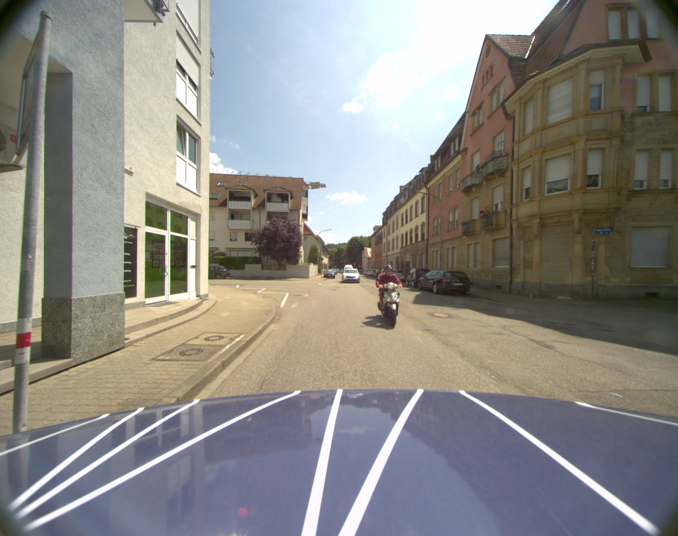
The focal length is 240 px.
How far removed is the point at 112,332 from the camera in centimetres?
380

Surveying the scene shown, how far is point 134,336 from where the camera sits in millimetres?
4677

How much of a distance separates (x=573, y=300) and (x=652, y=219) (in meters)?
4.67

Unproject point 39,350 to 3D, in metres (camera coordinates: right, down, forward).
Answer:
(-4.59, 1.21, 3.63)

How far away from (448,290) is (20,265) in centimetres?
1451

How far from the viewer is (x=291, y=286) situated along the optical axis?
19.2 m

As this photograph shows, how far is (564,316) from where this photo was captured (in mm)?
8318

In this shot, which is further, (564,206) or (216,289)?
(216,289)

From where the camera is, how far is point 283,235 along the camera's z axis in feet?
91.4

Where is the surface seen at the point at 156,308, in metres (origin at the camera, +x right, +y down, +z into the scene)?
(-5.53, 1.15, 7.14)

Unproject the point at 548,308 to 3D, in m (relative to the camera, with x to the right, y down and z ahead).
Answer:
(8.43, 1.55, 9.62)

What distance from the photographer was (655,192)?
10250mm

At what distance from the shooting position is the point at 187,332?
555cm

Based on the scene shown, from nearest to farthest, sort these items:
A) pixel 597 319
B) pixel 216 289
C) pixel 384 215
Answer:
pixel 597 319
pixel 216 289
pixel 384 215

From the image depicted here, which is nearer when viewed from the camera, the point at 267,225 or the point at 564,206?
the point at 564,206

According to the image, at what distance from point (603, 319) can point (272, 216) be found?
34.1 m

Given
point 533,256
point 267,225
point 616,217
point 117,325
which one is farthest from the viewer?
point 267,225

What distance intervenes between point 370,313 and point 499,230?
38.3 ft

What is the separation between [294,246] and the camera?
99.3 ft

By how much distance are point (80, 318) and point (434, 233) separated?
26511mm

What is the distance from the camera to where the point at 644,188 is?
1054 cm

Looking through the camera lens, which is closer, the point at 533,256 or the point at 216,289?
the point at 533,256

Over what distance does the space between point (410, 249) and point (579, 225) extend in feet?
75.6
